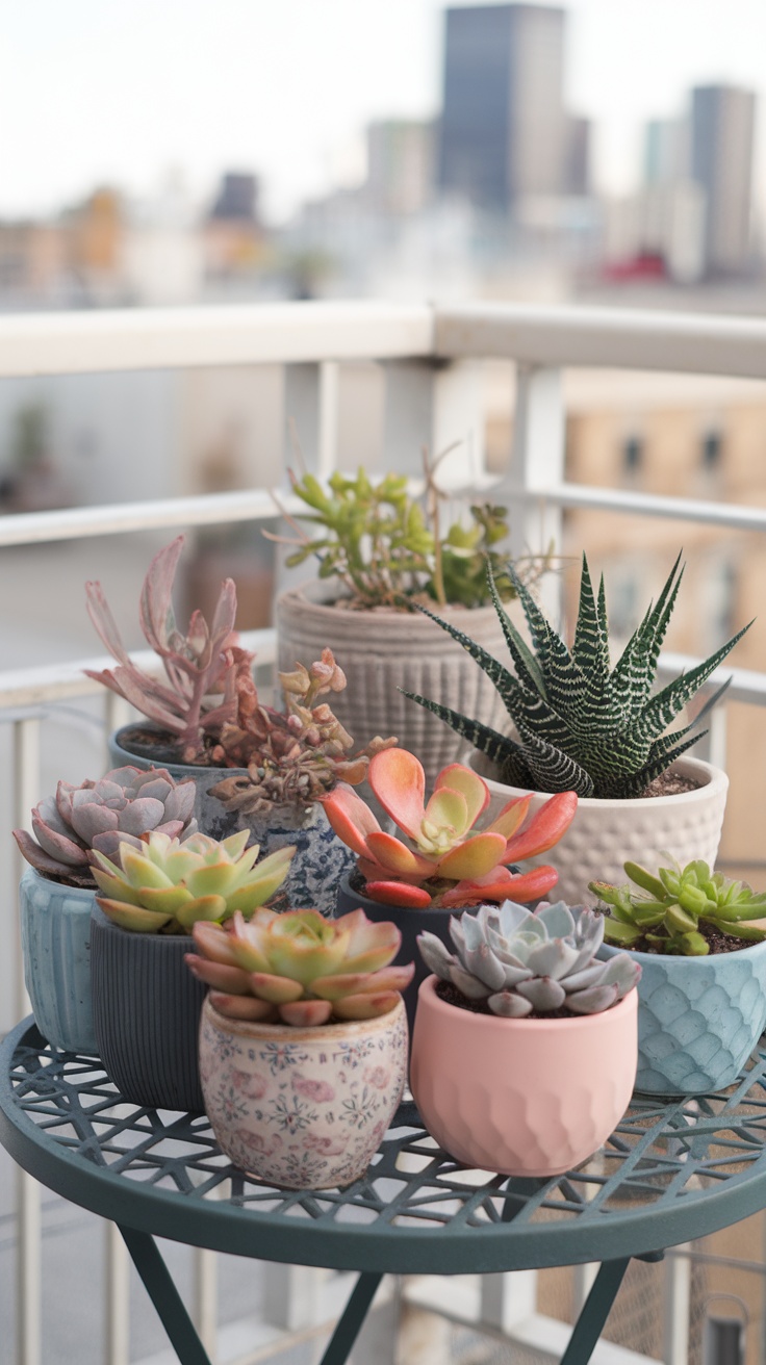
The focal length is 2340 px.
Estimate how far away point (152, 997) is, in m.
1.016
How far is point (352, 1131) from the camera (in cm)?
95.6
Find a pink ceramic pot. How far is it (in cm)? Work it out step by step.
Location: (521, 1083)
Endpoints: (410, 1080), (631, 1085)
Apparent size = √((631 − 410)² + (1085 − 1080)²) = 221 px
True size ≈ 9.2 cm
Distance = focal length × true size / apparent size = 2340 × 9.2 / 221 = 97.4 cm
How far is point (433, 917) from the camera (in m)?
1.043
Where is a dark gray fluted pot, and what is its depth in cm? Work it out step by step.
Location: (145, 1015)
Endpoints: (96, 906), (172, 1109)
Apparent size = √((172 − 96)² + (1109 − 906)²) = 217 px
True size ≈ 9.4 cm
Distance = focal length × true size / apparent size = 2340 × 9.4 / 217 = 101.4 cm
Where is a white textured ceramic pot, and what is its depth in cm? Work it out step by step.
Location: (626, 827)
Endpoints: (489, 817), (721, 819)
Apparent size = √((721 − 489)² + (819 − 817)²) = 232 px
True size ≈ 11.2 cm
Distance = focal length × true size / apparent size = 2340 × 11.2 / 232 = 113.0 cm
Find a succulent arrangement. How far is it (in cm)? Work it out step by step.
Location: (583, 699)
Endpoints: (406, 694), (722, 691)
Apparent size = √((722 − 406)² + (694 − 691)²) = 316 px
True size ≈ 15.7 cm
Distance = focal length × true size / apparent size = 2340 × 15.7 / 316 = 116.3 cm
